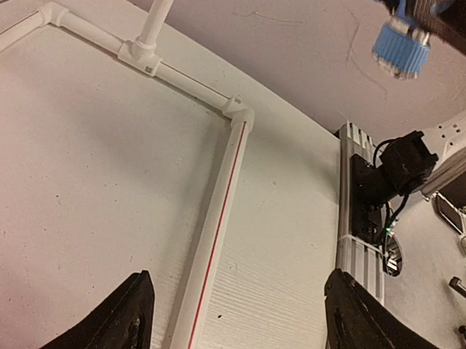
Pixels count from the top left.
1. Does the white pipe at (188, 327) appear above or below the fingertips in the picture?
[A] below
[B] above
A
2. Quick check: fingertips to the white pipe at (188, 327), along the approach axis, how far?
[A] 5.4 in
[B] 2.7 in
B
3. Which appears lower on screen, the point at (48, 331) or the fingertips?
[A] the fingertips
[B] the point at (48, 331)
B
